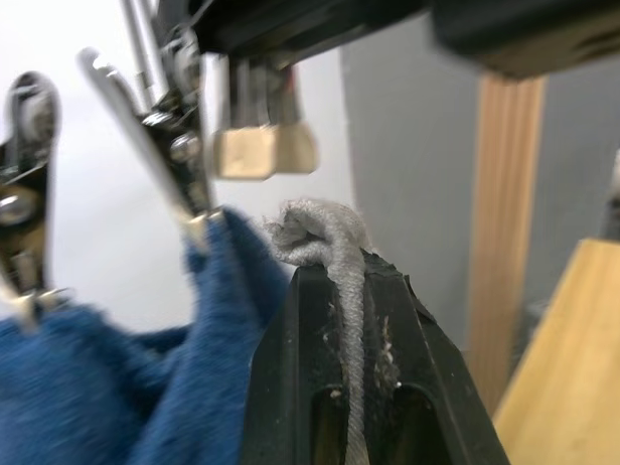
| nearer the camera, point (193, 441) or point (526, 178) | point (193, 441) |
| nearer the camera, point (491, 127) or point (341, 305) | point (341, 305) |
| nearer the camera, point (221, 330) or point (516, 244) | point (221, 330) |
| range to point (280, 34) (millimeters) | 96 |
